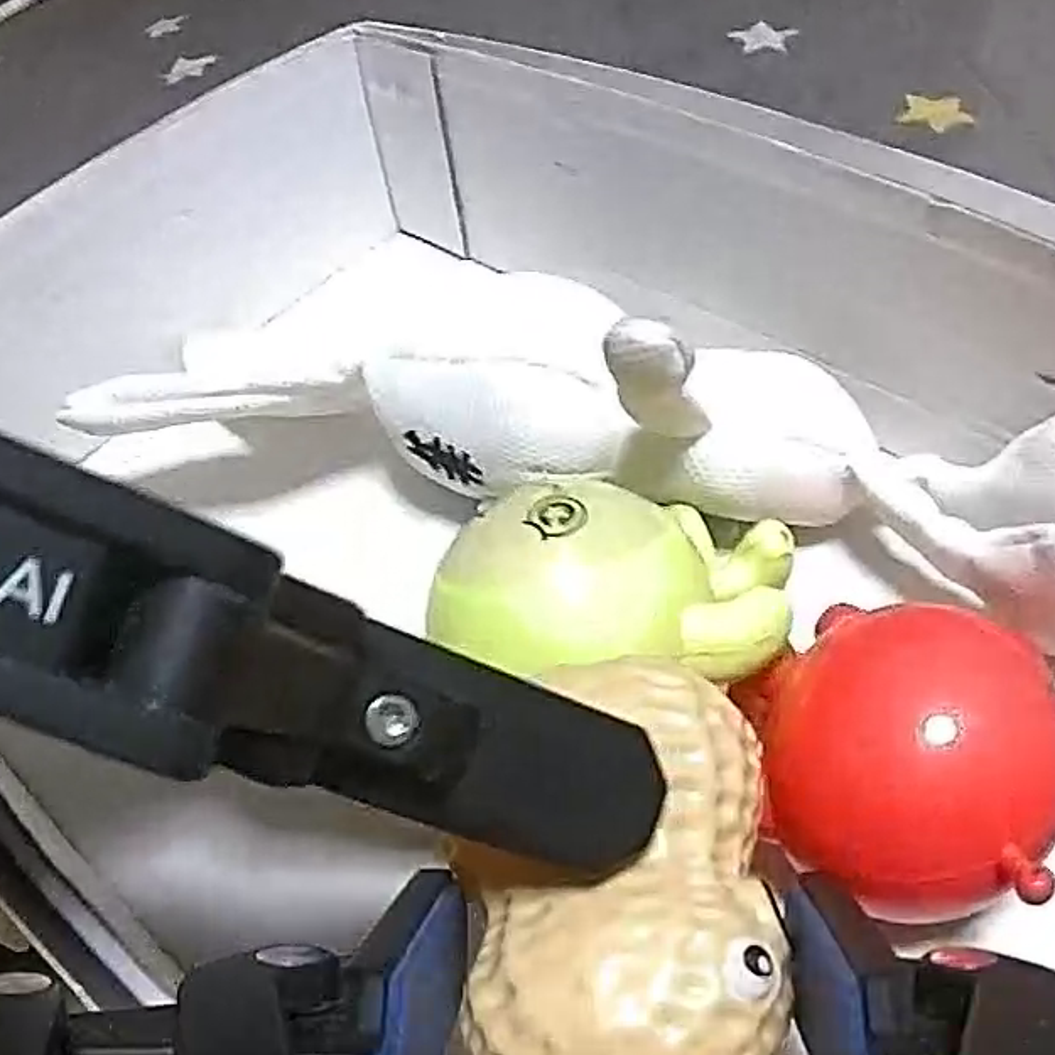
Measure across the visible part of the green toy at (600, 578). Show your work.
Physical span ≈ 5.8 cm
Endpoints: (436, 575), (785, 583)
Span in pixels = √((785 − 436)² + (583 − 575)²) = 349 px
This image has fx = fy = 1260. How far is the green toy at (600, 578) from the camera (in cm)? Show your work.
Depth = focal length × physical span / span in pixels = 1260 × 5.8 / 349 = 20.9 cm
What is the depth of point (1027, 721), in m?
0.169
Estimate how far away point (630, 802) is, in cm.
13.4
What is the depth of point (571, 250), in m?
0.303
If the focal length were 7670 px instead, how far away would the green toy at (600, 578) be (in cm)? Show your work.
Depth = focal length × physical span / span in pixels = 7670 × 5.8 / 349 = 127.5 cm
